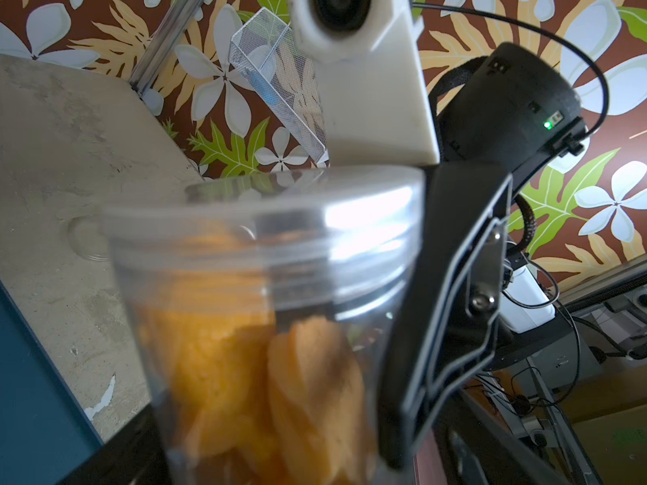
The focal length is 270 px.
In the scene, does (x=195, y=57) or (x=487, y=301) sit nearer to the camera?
(x=487, y=301)

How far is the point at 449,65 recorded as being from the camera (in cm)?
55.4

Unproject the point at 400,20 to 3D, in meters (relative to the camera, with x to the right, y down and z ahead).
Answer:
(0.026, -0.071, 0.093)

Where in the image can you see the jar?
(262,252)

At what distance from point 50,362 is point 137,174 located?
0.35m

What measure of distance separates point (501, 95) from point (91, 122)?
0.66m

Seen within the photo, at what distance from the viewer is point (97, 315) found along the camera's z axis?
34.9cm

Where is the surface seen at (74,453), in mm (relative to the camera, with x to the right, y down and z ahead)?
(-257, 204, 270)

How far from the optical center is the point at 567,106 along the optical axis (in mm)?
144

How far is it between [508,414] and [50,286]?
3.112ft

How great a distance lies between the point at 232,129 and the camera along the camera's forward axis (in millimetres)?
703

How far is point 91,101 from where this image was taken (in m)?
0.53

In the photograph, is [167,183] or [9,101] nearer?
[9,101]

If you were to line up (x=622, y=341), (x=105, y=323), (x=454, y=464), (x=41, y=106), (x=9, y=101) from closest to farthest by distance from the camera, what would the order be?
1. (x=454, y=464)
2. (x=105, y=323)
3. (x=9, y=101)
4. (x=41, y=106)
5. (x=622, y=341)

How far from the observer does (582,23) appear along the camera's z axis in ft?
1.63

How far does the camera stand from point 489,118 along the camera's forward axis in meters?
0.16

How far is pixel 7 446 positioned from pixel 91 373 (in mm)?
82

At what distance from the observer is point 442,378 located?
0.07 meters
